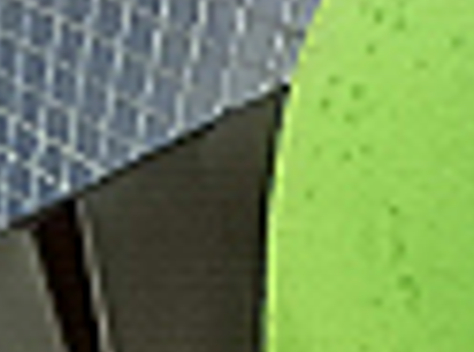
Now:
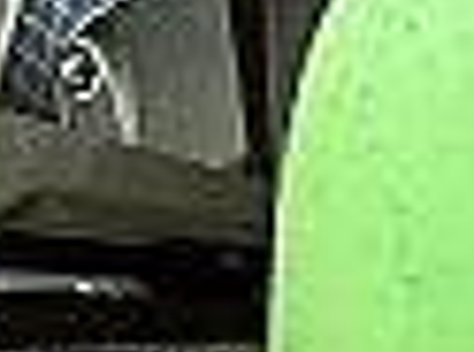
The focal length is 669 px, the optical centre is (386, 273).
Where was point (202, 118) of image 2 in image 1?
out of view
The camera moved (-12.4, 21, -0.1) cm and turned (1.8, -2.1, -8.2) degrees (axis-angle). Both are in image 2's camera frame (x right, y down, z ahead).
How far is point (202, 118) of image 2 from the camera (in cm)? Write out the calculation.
In image 1: out of view, so can't triangulate
Depth ≈ 55.8 cm
